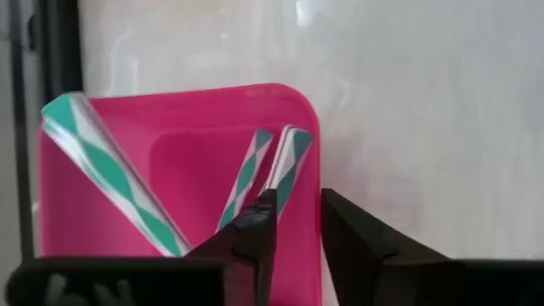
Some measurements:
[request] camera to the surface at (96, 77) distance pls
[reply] 19.5 cm
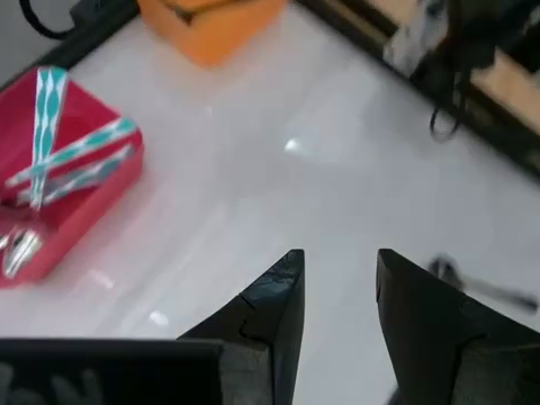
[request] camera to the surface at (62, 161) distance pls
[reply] 35.4 cm
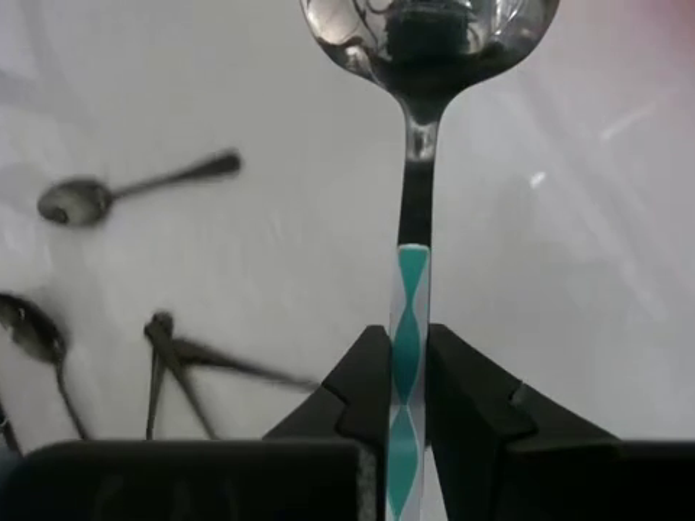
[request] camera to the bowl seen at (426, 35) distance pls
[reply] 8.6 cm
